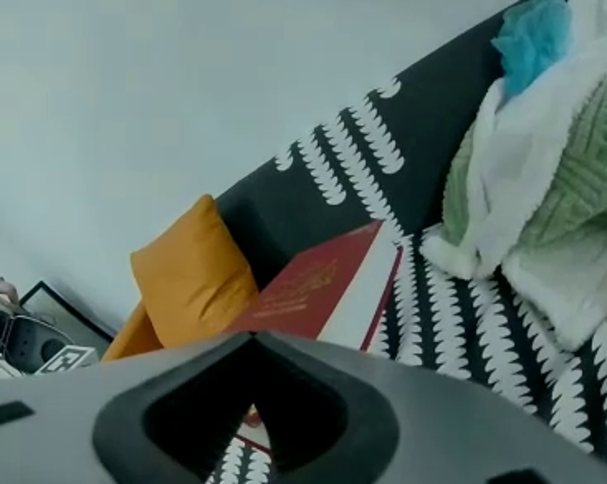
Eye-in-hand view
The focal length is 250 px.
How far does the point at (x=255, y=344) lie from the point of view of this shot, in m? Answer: Depth: 0.102 m.
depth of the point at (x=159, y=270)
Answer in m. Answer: About 0.601 m from the camera.
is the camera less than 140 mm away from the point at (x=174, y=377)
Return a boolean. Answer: true
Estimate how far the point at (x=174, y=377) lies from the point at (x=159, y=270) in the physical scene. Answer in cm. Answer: They're about 63.4 cm apart.
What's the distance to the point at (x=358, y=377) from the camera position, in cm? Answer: 7.6 cm or so.
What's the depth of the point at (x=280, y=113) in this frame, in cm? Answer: The depth is 46.1 cm.
